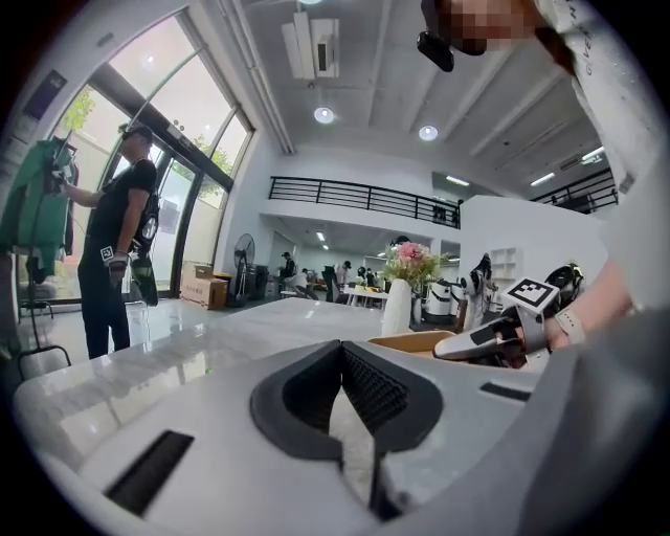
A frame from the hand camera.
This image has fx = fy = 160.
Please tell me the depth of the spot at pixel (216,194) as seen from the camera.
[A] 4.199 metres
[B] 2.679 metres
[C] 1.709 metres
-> B
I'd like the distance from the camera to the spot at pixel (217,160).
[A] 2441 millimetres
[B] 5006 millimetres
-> A
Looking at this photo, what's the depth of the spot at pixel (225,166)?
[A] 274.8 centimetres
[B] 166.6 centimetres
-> A
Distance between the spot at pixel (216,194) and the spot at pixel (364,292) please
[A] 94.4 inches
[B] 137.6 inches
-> B
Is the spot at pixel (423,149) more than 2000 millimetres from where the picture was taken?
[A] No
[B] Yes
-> B
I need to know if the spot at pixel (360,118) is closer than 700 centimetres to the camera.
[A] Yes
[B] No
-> A
